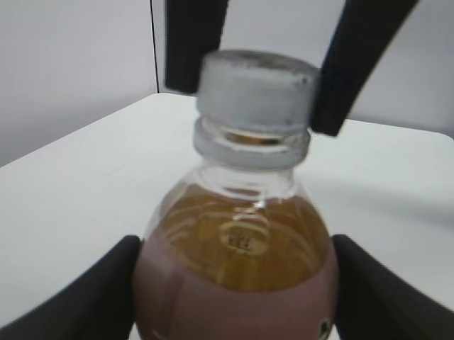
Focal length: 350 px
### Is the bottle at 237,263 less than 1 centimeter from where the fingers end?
No

